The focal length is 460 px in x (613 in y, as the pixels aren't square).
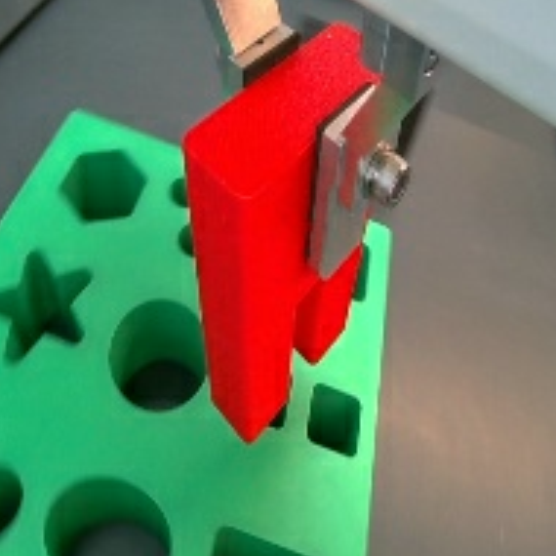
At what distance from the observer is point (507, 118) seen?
1.633 ft

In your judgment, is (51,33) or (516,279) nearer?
(516,279)

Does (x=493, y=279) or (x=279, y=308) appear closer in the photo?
(x=279, y=308)

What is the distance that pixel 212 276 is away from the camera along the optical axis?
5.22 inches

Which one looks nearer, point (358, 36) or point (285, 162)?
point (285, 162)

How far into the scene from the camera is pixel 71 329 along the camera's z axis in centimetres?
28.4

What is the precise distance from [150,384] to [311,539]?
129mm

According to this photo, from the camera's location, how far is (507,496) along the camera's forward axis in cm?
29.0

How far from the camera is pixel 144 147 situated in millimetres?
312

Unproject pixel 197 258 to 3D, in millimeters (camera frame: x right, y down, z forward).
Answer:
(-24, -4, 135)

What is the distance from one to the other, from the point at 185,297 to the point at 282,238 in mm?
148

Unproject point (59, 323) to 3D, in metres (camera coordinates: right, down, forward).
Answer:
(-0.140, 0.022, 0.290)

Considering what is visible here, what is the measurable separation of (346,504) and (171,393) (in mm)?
123

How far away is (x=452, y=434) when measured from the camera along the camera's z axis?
1.001 ft

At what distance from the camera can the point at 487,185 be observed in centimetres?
43.8

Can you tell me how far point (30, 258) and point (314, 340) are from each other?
17.5 centimetres

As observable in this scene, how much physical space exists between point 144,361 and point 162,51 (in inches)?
10.55

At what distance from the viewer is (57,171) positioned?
290 millimetres

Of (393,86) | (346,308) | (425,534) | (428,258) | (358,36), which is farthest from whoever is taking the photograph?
(428,258)

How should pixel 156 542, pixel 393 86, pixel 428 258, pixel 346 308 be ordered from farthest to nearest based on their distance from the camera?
pixel 428 258 > pixel 156 542 > pixel 346 308 > pixel 393 86

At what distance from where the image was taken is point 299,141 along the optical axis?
0.380 ft

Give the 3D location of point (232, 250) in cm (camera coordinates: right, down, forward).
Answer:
(-1.2, -0.5, 11.8)

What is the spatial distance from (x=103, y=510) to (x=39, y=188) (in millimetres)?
152
